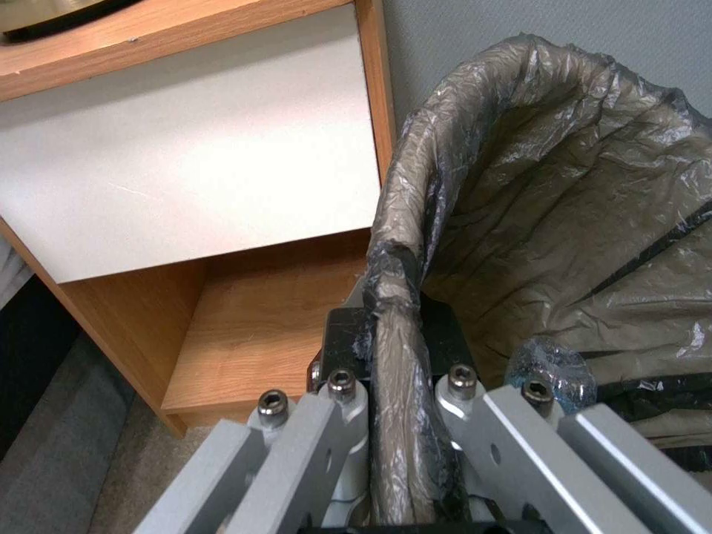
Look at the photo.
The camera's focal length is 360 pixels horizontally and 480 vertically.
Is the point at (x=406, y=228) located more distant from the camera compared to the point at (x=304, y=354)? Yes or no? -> No.
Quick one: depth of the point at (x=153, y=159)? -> About 313 mm.
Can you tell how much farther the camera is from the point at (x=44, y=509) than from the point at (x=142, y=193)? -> About 126 mm.
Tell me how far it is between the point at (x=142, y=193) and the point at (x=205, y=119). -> About 93 mm.
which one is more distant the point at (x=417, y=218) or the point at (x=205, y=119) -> The point at (x=205, y=119).
